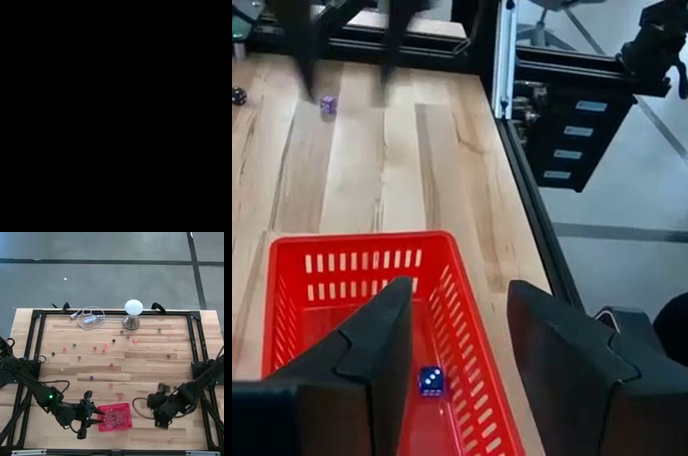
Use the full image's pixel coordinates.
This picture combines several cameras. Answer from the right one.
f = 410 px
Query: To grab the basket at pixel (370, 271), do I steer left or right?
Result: left
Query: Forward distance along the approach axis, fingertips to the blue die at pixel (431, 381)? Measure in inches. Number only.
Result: 4.0
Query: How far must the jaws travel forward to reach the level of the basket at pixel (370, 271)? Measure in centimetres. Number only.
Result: 15.1
